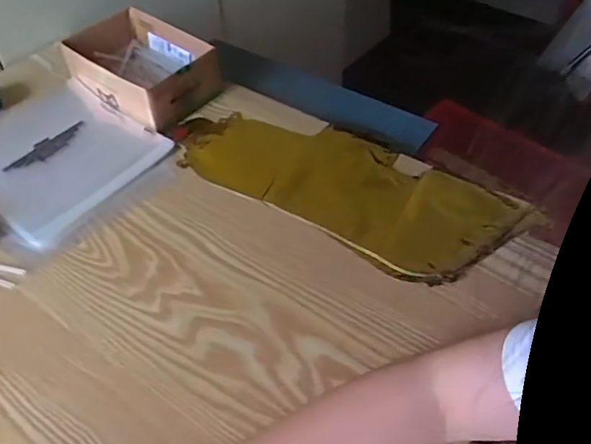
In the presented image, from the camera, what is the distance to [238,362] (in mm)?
510

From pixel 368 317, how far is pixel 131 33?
0.58 m

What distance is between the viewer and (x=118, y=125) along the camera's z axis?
760 millimetres

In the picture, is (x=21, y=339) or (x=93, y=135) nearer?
(x=21, y=339)

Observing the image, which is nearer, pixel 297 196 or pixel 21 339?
pixel 21 339

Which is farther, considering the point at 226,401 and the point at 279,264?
the point at 279,264

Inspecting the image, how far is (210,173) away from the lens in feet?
2.24

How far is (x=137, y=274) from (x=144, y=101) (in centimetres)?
23.8

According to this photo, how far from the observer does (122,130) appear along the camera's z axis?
2.475 ft

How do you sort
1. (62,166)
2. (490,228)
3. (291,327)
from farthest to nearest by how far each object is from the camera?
(62,166), (490,228), (291,327)

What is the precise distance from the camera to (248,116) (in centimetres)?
76.1

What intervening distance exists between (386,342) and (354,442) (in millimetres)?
131

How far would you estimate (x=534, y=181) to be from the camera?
1.29 meters

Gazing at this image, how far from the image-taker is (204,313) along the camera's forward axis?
0.55m

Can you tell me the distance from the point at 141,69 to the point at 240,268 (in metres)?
0.38

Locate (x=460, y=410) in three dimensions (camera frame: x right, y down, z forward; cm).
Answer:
(11.9, 13.6, 39.8)

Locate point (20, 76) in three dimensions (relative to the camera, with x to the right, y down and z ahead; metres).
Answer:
(-0.408, -0.217, 0.819)

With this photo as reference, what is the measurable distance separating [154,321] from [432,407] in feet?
0.92

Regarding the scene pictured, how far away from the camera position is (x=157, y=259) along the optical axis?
0.60 metres

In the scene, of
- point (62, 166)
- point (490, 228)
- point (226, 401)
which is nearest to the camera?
point (226, 401)

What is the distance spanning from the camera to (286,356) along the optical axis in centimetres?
51.5

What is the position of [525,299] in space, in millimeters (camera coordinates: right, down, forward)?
(229, 77, 549)

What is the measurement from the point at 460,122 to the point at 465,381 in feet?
3.20
